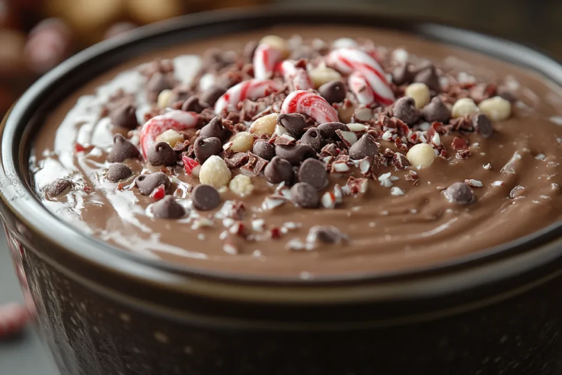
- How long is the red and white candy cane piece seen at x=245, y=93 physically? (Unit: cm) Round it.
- 2 centimetres
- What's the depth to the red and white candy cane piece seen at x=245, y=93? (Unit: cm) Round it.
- 30 centimetres
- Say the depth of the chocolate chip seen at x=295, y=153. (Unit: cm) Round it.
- 26 centimetres
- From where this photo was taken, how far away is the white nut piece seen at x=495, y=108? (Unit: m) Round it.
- 0.30 metres
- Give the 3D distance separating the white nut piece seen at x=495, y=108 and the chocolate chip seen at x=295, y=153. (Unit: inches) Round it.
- 3 inches
